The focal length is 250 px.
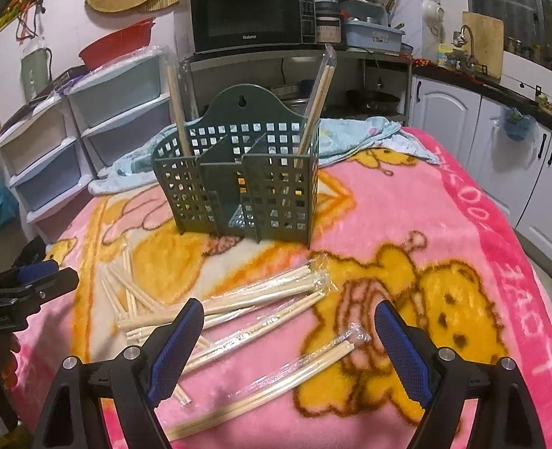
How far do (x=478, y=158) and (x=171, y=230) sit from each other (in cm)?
137.9

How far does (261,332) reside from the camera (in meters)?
0.189

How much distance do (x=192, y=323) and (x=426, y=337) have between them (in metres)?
0.098

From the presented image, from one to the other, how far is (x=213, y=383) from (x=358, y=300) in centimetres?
14.7

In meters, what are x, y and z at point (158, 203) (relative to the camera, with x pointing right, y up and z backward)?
(-0.196, 0.037, -0.374)

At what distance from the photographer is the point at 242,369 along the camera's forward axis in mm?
168

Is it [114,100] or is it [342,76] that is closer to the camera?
[114,100]

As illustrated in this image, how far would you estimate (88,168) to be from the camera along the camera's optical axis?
2.214 ft

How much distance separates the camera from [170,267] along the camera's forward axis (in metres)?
0.263

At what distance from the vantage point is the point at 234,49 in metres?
0.662

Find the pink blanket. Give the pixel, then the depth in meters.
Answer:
(430, 200), 0.310 meters

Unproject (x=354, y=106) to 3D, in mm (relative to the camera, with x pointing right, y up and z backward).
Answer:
(436, 676, -1221)

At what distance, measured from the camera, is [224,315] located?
0.656ft

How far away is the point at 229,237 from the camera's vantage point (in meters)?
0.291

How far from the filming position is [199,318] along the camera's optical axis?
103 mm

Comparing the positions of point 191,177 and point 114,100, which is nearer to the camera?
point 191,177

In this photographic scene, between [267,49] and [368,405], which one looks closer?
[368,405]

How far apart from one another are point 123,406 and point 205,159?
230 millimetres
